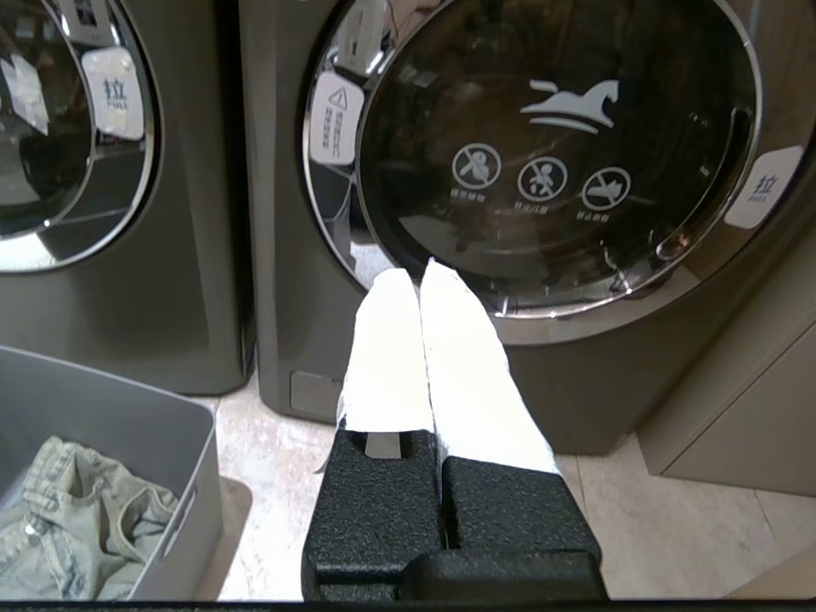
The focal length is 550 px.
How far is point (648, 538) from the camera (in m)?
0.92
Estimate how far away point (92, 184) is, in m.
0.67
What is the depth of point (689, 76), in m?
0.54
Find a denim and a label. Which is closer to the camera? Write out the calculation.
Denim: at (65, 546), depth ≈ 72.0 cm
Label: at (340, 96), depth ≈ 56.5 cm
Comparison: 56.5 < 72.0
Closer: label
